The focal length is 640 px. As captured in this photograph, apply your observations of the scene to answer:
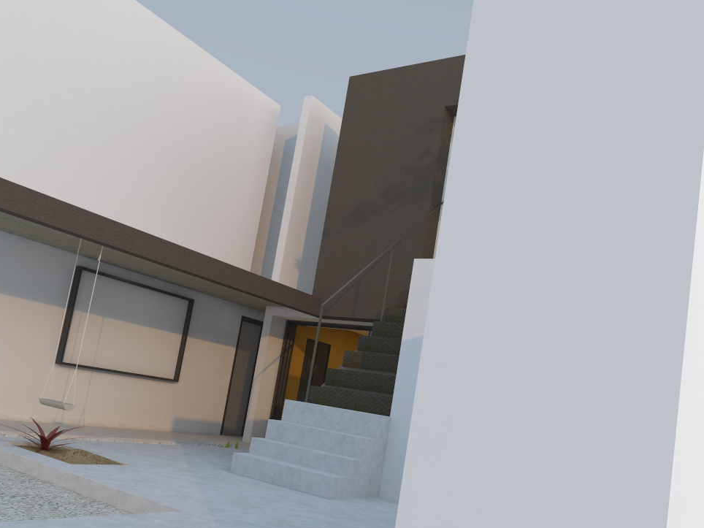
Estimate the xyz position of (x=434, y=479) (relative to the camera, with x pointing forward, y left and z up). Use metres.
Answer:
(1.23, -0.16, -0.42)

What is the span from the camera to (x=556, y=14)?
53.7 inches

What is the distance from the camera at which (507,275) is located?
49.8 inches

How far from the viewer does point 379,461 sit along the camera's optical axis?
18.7ft

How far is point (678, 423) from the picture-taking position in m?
1.04

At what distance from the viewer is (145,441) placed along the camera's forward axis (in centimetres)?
796

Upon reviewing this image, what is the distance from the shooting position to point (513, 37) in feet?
4.62

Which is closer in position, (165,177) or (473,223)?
(473,223)

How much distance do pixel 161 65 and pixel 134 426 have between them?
519 cm

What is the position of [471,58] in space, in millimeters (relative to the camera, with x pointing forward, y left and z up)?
(1453, -260, 445)

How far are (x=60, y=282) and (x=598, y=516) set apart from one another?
828cm

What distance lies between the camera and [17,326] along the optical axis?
7.76 metres

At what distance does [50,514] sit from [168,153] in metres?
6.83

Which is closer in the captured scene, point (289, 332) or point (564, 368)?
point (564, 368)

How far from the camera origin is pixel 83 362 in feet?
27.7

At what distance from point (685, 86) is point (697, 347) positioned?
0.47m

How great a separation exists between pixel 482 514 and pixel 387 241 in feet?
26.0

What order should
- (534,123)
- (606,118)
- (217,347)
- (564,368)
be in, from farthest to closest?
(217,347), (534,123), (606,118), (564,368)

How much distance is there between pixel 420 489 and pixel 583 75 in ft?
2.86

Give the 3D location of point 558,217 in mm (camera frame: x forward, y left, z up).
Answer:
(1241, -393, 88)

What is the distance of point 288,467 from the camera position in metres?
5.41

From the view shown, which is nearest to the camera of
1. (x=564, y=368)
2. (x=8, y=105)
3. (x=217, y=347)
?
(x=564, y=368)

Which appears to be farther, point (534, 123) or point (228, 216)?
point (228, 216)
